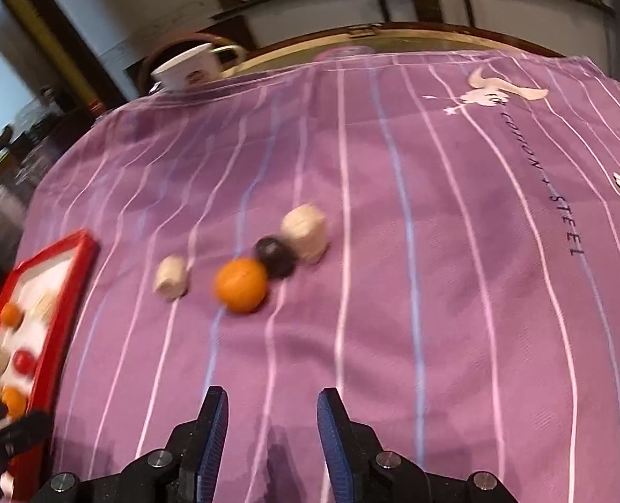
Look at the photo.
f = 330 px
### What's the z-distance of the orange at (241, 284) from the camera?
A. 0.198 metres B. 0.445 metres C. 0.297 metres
A. 0.198 metres

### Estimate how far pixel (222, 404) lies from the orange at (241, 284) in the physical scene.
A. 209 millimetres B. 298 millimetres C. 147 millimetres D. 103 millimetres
D. 103 millimetres

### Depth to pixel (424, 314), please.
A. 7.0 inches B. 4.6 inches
A. 7.0 inches

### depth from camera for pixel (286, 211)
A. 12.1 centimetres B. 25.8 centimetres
B. 25.8 centimetres

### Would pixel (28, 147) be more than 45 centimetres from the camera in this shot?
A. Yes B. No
A. Yes

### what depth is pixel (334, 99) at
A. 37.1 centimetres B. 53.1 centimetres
A. 37.1 centimetres

